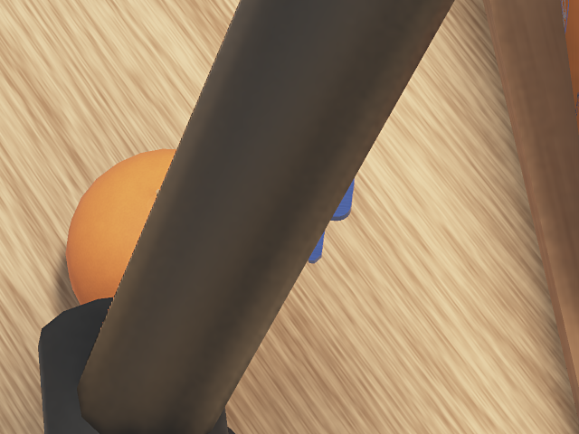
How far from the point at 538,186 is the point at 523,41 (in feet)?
0.217

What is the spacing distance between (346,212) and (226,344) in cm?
24.5

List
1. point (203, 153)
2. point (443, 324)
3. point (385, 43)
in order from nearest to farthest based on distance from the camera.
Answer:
point (385, 43) < point (203, 153) < point (443, 324)

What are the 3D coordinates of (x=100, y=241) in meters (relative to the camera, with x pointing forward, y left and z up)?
(0.780, 0.067, -0.009)

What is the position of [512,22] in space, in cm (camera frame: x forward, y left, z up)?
(87.3, -8.8, 7.7)

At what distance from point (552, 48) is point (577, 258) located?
93 millimetres

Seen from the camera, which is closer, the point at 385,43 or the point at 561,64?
the point at 385,43

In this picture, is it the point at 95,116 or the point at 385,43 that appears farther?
the point at 95,116

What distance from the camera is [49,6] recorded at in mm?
906

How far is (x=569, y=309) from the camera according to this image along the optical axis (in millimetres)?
812

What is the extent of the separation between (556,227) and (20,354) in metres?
0.207

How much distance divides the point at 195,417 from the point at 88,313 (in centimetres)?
6.1

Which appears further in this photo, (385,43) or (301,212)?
(301,212)

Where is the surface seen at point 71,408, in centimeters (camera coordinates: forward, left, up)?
(68.3, 6.8, -5.9)

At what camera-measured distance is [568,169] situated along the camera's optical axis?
0.840m

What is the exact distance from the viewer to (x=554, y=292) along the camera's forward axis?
2.699 feet

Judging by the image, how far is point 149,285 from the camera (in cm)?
60.3

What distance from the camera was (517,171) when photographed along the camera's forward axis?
86.0cm

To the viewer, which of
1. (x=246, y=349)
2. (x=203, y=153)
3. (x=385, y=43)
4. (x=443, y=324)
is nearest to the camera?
(x=385, y=43)

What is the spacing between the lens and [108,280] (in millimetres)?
779

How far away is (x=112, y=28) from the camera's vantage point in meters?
0.900

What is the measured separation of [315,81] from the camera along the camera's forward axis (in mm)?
501

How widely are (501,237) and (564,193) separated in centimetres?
3.1
